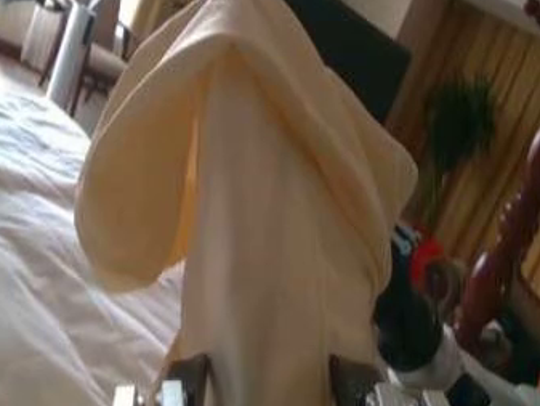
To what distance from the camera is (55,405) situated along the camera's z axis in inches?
26.93

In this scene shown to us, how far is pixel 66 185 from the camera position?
48.49 inches

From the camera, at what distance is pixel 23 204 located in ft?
3.436

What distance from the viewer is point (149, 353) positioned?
0.872 metres

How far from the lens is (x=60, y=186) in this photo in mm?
1218

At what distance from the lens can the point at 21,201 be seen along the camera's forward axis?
1062 mm

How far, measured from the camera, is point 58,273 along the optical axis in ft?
3.000

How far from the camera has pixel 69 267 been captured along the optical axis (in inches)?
37.14

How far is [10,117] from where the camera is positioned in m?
1.401
